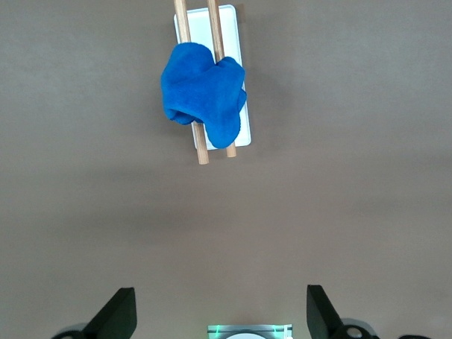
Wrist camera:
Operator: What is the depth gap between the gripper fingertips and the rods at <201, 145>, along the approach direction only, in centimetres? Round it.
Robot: 27
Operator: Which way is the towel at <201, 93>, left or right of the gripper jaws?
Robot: left
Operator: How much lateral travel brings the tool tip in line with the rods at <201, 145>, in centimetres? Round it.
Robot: 5 left
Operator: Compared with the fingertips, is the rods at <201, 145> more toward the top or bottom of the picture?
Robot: top
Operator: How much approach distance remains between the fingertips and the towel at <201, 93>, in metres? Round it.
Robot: 0.18
